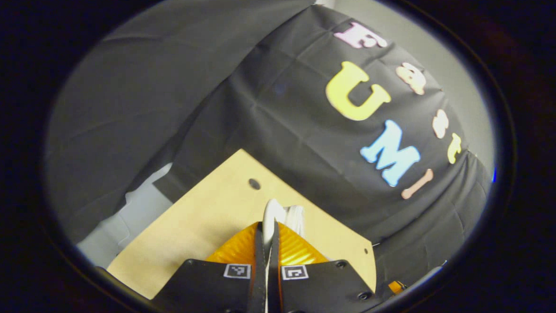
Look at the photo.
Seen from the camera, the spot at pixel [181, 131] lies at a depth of ninety-three centimetres.
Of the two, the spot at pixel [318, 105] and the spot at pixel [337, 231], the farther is the spot at pixel [318, 105].
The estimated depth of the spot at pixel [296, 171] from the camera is one hundred centimetres.
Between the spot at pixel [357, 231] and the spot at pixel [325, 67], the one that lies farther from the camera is the spot at pixel [357, 231].
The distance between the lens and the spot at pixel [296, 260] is seven centimetres.
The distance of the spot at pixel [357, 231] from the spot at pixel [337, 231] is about fifty-two centimetres.
